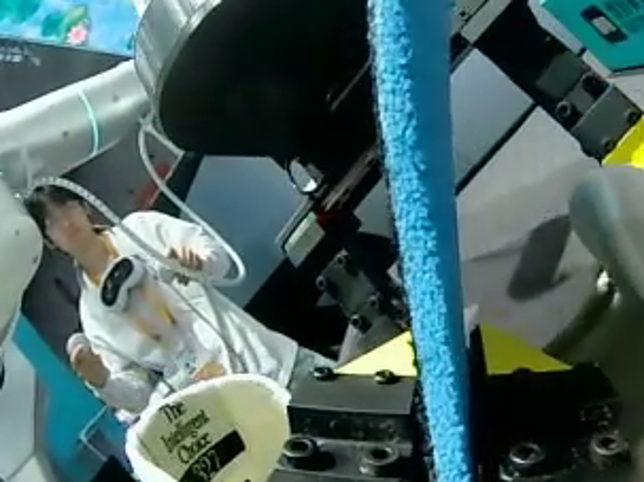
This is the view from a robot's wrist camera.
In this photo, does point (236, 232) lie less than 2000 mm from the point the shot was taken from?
No
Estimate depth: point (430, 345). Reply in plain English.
I'd estimate 67 mm.
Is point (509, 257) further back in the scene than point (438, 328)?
Yes
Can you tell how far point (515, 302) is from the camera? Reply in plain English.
353 mm, roughly.
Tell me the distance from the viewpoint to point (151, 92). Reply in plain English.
114 mm.
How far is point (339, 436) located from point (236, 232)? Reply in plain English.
2797 mm
